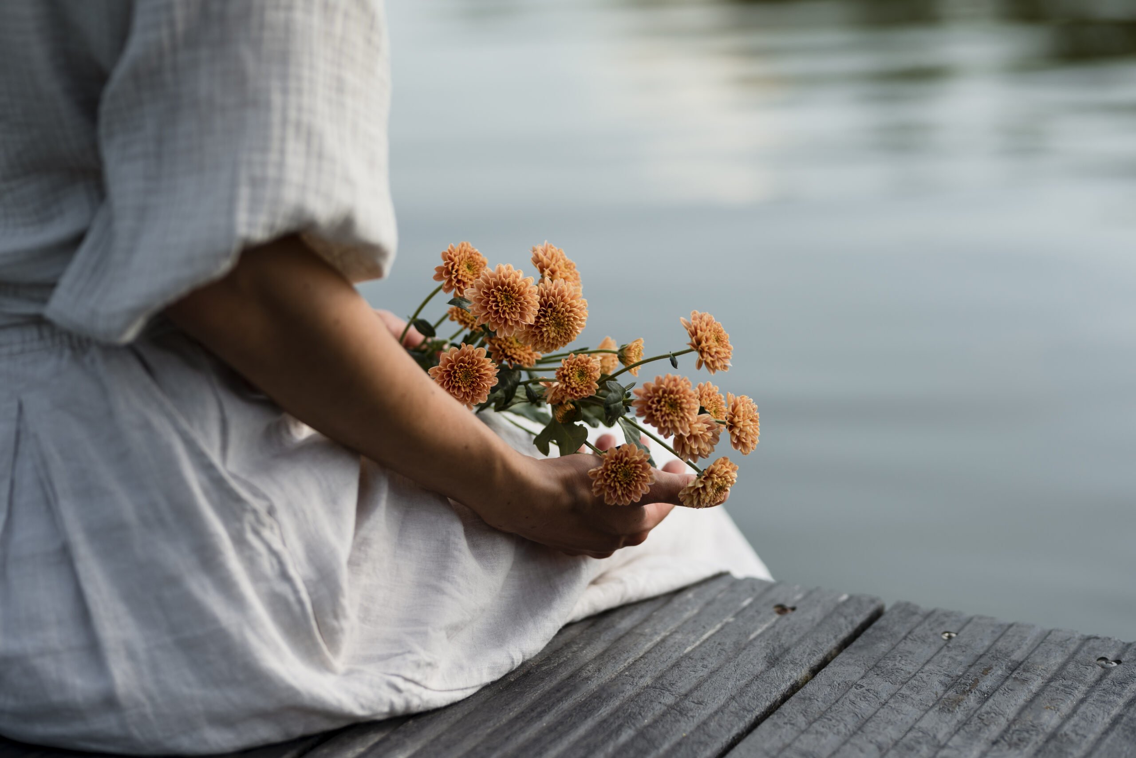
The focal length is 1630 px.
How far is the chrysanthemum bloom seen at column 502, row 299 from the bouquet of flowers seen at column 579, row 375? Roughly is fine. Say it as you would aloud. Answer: three inches
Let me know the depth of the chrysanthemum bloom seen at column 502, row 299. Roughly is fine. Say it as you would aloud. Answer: forty-three inches
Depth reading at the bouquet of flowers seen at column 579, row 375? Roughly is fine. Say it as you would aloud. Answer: forty-three inches
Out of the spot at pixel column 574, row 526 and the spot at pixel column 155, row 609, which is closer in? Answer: the spot at pixel column 155, row 609
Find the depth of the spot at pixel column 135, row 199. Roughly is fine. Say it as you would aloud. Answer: thirty-five inches
